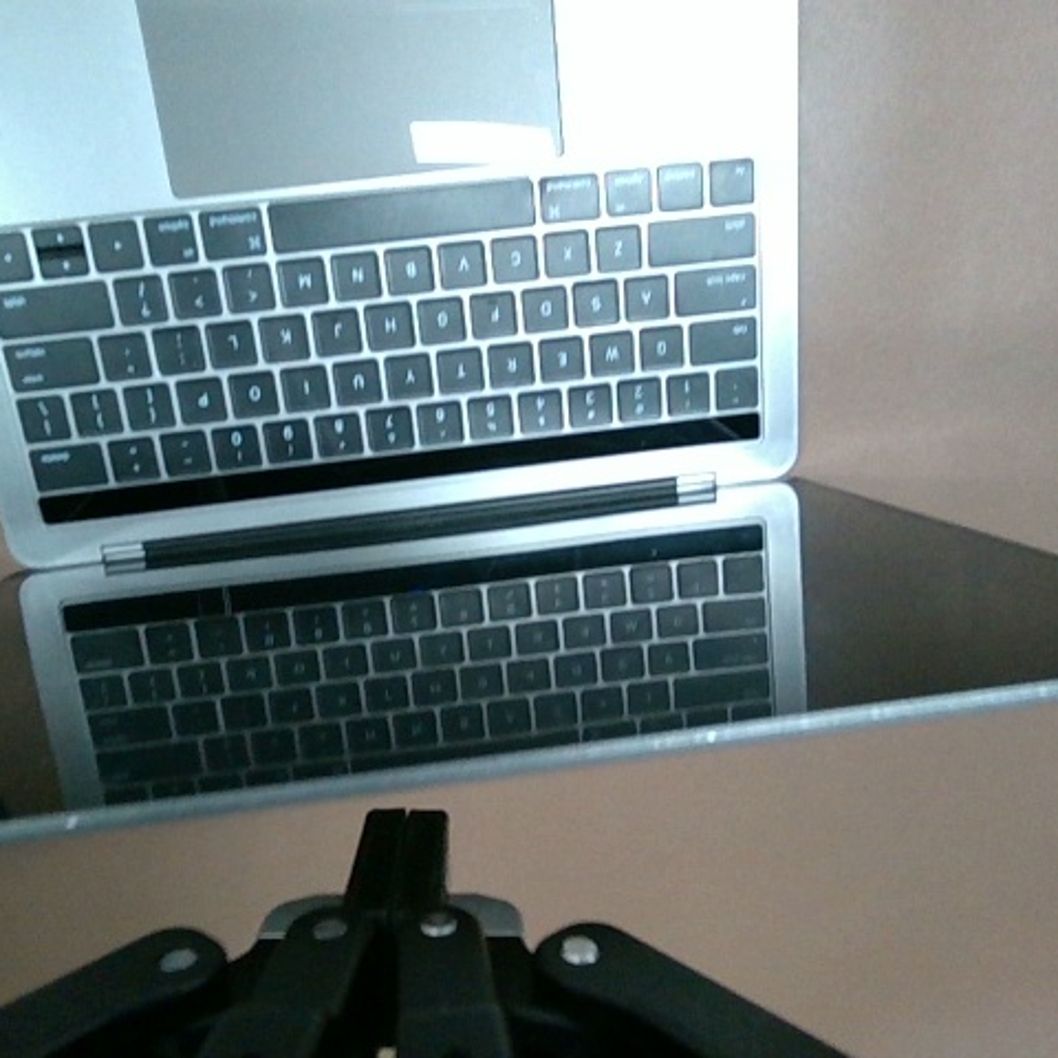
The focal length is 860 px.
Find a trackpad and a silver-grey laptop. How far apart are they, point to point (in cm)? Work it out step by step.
Trackpad: pixel (281, 93), depth ≈ 28.2 cm
Silver-grey laptop: pixel (325, 287), depth ≈ 30.0 cm
Offset across the image ≈ 6.1 cm
Depth offset = 30.0 − 28.2 = 1.8 cm
Total distance = √(offset across the image² + depth offset²) = √(6.1² + 1.8²) = 6.4 cm
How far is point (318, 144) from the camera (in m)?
0.288
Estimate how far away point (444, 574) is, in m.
0.288
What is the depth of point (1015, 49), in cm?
30.3
